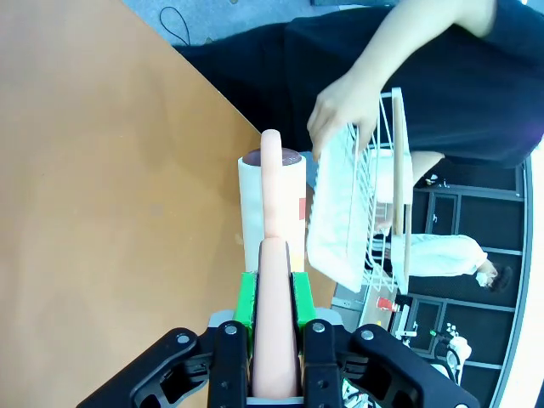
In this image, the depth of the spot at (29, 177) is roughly 26.3 centimeters.
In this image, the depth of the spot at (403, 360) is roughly 8.5 centimeters.
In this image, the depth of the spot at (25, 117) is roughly 24.9 centimeters.
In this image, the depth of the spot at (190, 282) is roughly 49.1 centimeters.
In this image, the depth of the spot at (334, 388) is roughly 7.7 centimeters.
